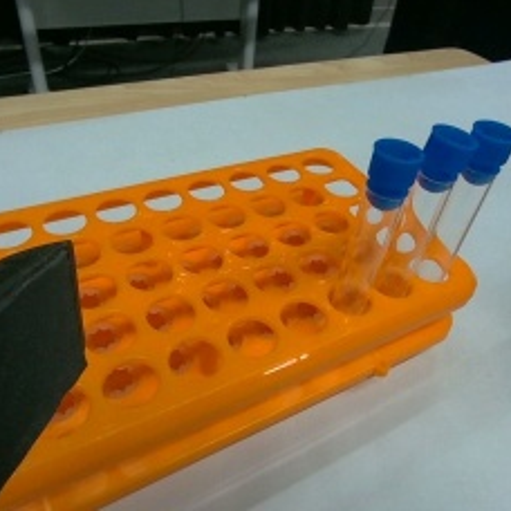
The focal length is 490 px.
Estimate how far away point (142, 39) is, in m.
2.12
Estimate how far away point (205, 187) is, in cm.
26.2
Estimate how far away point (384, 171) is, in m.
0.15
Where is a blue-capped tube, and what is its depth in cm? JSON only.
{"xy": [397, 155], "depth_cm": 15.3}
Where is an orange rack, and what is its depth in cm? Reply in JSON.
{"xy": [223, 346], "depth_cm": 17.2}
